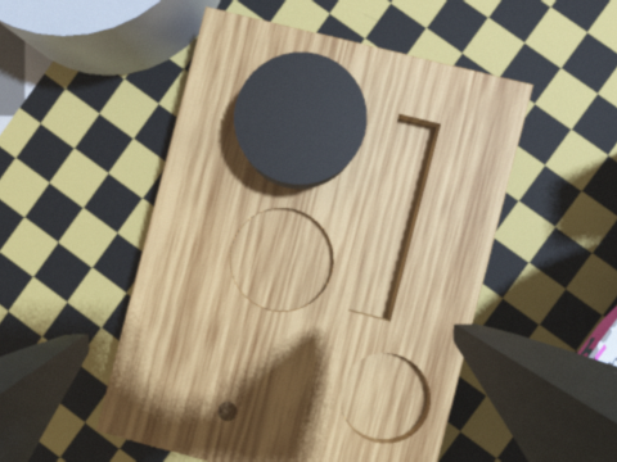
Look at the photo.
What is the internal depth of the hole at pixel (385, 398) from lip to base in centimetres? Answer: about 0.5 centimetres
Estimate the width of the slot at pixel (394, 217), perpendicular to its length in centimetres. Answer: about 1.8 centimetres
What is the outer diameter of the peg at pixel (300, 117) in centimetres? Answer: about 5.0 centimetres
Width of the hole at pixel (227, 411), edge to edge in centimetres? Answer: about 0.8 centimetres
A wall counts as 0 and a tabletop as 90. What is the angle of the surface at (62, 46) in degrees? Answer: about 0°
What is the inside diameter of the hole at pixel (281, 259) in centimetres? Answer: about 4.3 centimetres
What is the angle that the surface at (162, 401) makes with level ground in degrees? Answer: about 0°
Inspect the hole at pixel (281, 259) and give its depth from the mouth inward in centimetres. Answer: about 0.4 centimetres
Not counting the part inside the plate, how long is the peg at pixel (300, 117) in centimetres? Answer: about 1.9 centimetres
